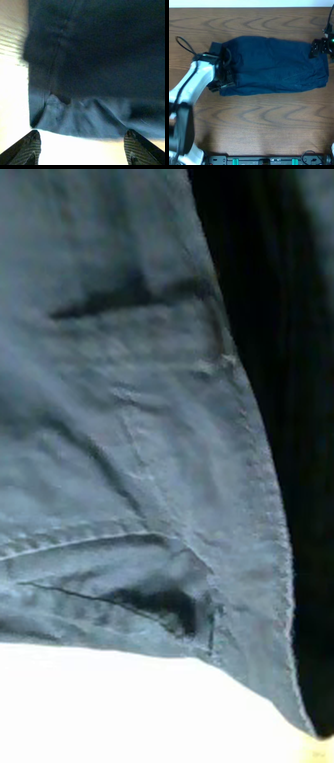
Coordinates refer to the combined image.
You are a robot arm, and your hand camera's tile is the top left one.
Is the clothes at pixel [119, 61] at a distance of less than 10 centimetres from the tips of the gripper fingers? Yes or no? yes
